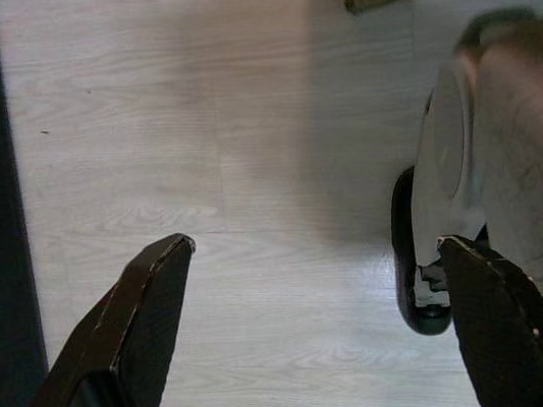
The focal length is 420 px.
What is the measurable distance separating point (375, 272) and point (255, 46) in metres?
0.314

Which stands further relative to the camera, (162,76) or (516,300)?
(162,76)

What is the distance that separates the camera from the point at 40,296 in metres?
0.610

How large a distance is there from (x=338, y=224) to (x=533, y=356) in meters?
0.449

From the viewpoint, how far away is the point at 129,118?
54.0 cm

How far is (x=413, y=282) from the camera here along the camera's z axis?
45.8 centimetres

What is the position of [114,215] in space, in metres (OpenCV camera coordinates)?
(-0.210, 0.016, 0.565)

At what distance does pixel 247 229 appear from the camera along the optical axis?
53.4 cm

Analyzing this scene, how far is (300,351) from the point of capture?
554 mm

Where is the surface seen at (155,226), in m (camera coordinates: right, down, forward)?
(-0.154, 0.030, 0.558)

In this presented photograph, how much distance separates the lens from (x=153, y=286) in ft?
0.275

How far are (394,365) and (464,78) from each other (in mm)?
442

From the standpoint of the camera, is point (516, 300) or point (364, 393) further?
point (364, 393)

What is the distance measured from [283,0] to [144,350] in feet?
1.579

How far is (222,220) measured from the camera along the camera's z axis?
0.538 metres

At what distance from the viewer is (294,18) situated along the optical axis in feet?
1.574

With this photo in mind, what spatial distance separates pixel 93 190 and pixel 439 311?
463mm

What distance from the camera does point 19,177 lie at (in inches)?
22.74

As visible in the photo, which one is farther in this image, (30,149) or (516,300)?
(30,149)

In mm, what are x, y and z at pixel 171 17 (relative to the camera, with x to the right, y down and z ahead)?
(-122, -227, 511)

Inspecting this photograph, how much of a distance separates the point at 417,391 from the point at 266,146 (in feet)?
1.239
